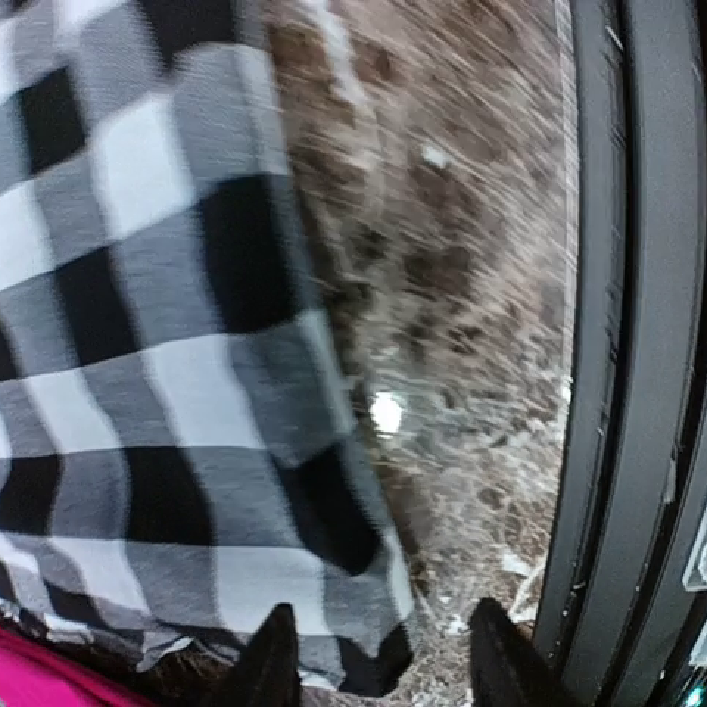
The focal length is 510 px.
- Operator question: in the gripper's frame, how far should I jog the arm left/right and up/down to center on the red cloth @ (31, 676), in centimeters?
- You'd move 22.6cm to the left and 19.8cm down.
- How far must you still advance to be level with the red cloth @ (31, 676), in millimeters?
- About 61mm.
